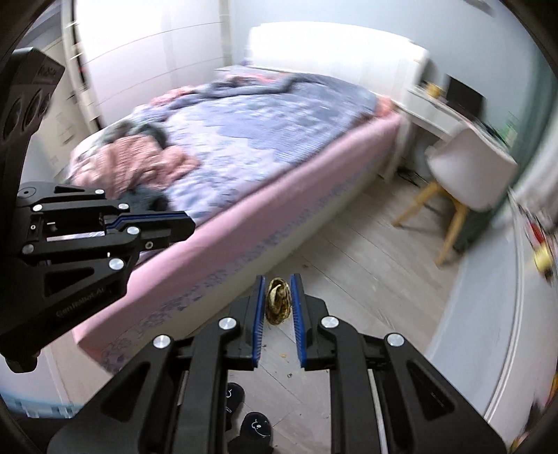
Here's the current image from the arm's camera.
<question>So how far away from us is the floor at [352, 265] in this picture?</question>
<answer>Approx. 99.9 centimeters.</answer>
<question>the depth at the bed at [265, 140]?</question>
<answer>Approx. 83.5 centimeters.</answer>
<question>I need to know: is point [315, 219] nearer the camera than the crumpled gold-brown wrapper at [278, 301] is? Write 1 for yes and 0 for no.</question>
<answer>0</answer>
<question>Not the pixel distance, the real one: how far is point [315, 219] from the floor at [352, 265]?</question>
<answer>Approx. 29.3 centimeters.</answer>
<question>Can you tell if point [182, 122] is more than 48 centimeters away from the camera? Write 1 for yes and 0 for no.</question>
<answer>1</answer>
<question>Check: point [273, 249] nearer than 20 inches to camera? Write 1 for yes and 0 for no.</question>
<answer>0</answer>
